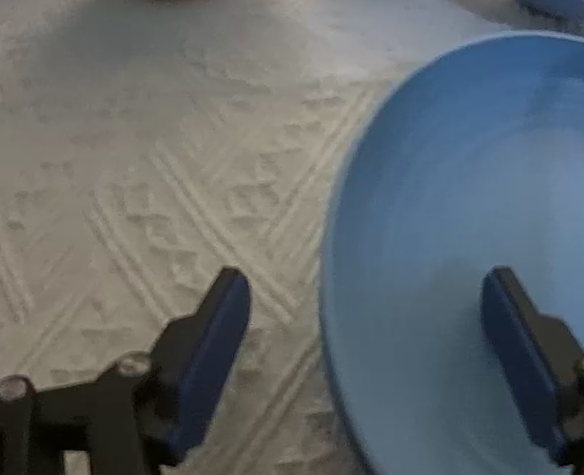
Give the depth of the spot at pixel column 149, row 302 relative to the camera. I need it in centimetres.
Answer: 13.7
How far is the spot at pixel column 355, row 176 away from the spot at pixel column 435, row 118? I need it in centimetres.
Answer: 4.6
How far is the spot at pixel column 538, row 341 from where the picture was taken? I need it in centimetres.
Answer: 8.4
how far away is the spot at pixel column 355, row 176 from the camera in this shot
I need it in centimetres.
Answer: 11.9
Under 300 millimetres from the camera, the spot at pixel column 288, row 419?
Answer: Yes.
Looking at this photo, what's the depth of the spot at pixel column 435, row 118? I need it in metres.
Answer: 0.142
